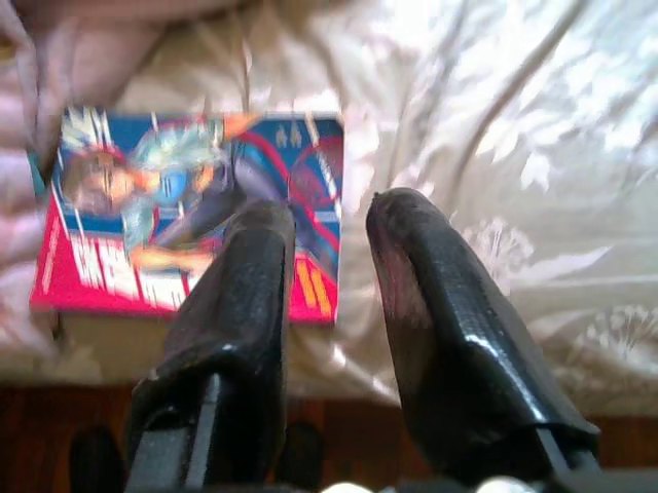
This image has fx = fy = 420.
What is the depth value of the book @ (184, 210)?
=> 29.3 cm
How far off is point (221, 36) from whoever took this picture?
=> 34.1 cm
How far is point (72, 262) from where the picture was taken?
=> 28.4 cm
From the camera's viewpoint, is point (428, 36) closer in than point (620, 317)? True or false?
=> False
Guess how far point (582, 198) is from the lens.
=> 30.7 cm
